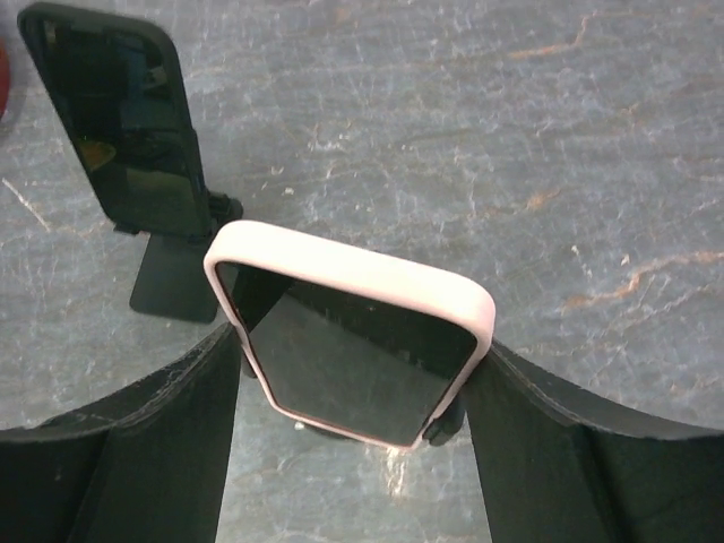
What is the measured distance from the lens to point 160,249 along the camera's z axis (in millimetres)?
373

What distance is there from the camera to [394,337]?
0.122 meters

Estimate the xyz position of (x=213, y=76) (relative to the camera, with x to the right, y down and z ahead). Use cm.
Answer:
(-14.5, -19.4, 43.4)

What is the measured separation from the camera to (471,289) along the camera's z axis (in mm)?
108

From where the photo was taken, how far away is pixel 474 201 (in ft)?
1.347

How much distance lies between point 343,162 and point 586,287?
24.8cm

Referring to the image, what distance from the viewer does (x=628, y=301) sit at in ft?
1.284

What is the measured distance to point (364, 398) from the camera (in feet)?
0.552

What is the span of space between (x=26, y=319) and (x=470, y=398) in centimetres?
38.1

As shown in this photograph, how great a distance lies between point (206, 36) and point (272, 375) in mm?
411

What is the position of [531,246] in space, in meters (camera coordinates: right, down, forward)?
(0.156, -0.024, 0.401)

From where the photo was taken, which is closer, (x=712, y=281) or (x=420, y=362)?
(x=420, y=362)

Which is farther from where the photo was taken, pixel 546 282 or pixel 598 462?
pixel 546 282

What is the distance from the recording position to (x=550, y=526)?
0.080 metres

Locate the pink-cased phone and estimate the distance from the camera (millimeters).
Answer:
(341,328), 125 millimeters

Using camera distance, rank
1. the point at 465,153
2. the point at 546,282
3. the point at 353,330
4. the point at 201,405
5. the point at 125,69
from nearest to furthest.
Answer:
the point at 201,405, the point at 353,330, the point at 125,69, the point at 546,282, the point at 465,153

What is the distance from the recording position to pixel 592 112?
0.446m

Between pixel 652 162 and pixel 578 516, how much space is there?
18.42 inches
